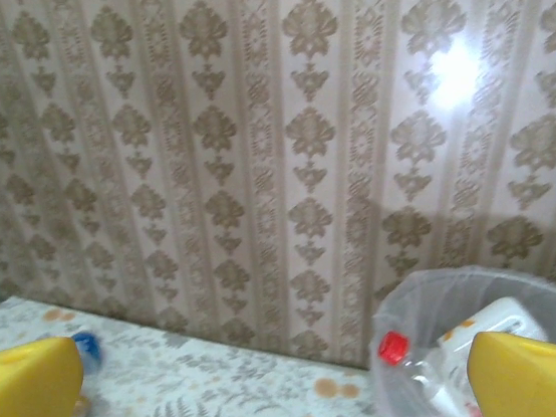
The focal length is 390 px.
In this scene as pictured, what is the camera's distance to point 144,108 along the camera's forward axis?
1.920ft

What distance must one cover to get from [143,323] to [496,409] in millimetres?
844

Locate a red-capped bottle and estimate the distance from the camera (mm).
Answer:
(390, 346), 366 mm

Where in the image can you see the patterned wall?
(249, 115)

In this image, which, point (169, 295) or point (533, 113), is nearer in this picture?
point (533, 113)

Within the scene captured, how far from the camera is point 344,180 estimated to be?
1.840 feet

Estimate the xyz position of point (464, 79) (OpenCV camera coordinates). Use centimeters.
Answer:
(21.9, -15.1, 45.9)

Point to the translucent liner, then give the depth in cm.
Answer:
[419,310], 47.7 cm

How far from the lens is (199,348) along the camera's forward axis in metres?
0.762

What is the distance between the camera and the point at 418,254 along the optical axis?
23.14 inches

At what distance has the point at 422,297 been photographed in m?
0.480

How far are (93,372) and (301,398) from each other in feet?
1.250

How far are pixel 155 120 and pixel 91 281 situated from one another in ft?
1.371

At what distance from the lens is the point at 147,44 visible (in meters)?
0.536

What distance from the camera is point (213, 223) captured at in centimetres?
65.9

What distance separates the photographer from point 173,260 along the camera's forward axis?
2.372 feet

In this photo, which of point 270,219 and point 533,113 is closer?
point 533,113

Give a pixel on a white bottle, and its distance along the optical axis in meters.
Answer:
(494, 324), 0.442 meters

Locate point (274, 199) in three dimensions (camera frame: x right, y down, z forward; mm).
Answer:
(-6, -14, 605)

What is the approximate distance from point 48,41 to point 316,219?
0.483 m

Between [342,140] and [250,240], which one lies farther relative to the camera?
[250,240]
